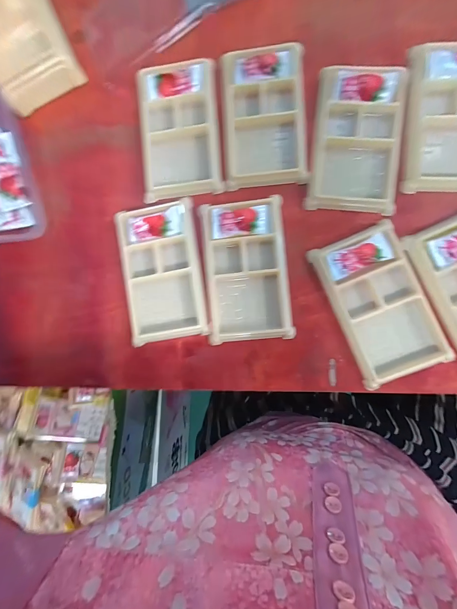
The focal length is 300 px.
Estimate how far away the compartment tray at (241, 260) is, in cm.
28.7
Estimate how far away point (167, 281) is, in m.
0.290
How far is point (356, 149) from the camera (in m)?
0.273
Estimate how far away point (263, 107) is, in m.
0.289
